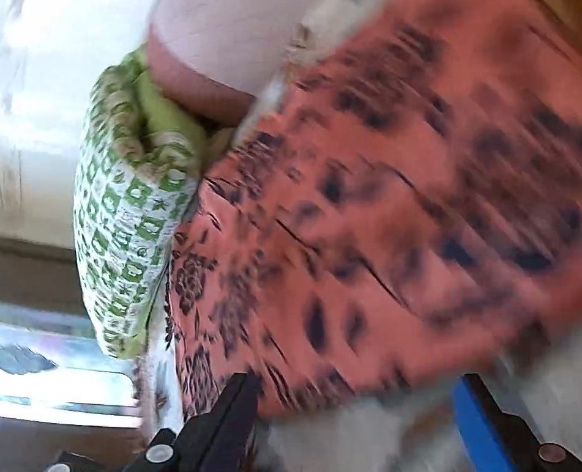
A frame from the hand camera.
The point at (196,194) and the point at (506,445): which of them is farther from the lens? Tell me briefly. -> The point at (196,194) is further away.
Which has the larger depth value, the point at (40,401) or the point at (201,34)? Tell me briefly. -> The point at (40,401) is the more distant one.
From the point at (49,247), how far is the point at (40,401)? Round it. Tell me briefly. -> ~52 centimetres
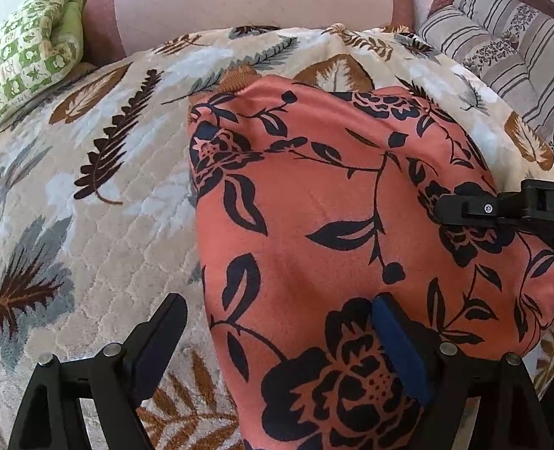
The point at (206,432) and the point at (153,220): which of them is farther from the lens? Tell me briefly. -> The point at (153,220) is further away.
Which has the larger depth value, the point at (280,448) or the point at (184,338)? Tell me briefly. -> The point at (184,338) is the more distant one.
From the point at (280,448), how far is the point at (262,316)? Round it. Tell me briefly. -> ~5 centimetres
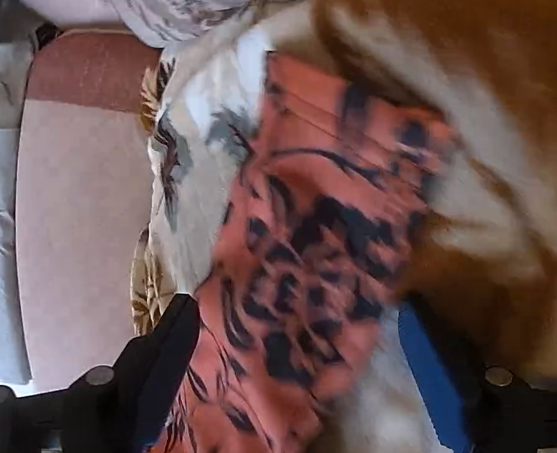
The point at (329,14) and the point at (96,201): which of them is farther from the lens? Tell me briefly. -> The point at (96,201) is further away.
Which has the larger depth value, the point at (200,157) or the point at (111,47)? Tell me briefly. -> The point at (111,47) is the more distant one.
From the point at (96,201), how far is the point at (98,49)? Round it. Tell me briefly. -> ~20 centimetres
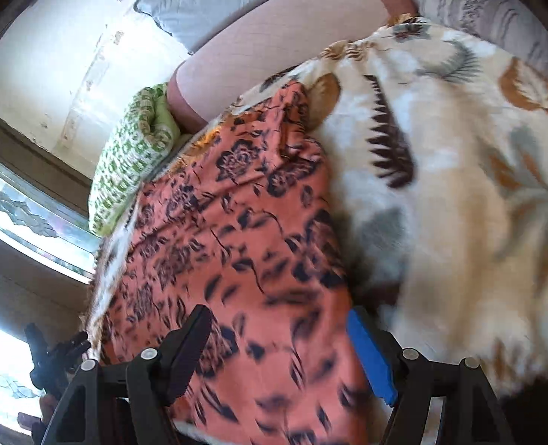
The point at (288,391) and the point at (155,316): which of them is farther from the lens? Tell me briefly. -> The point at (155,316) is further away.
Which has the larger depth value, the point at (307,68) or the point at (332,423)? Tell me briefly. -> The point at (307,68) is the more distant one.
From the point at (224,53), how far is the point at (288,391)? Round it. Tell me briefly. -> ~71 centimetres
